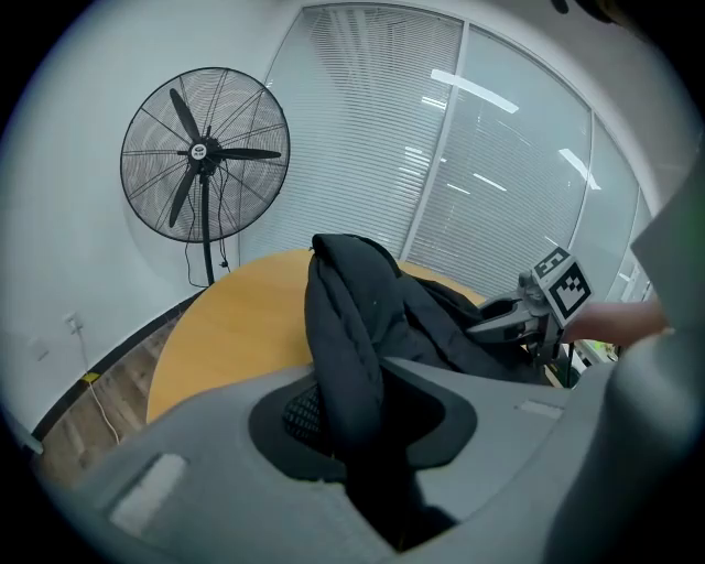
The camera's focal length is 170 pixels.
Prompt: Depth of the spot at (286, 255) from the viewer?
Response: 49.6cm

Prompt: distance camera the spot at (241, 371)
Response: 16.0cm

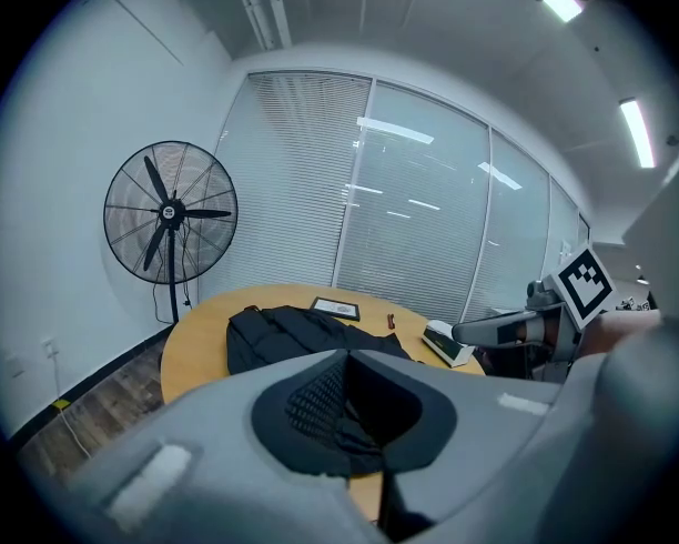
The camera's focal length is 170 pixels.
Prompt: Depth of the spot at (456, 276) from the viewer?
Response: 113.6cm

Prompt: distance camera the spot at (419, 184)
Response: 101.0cm

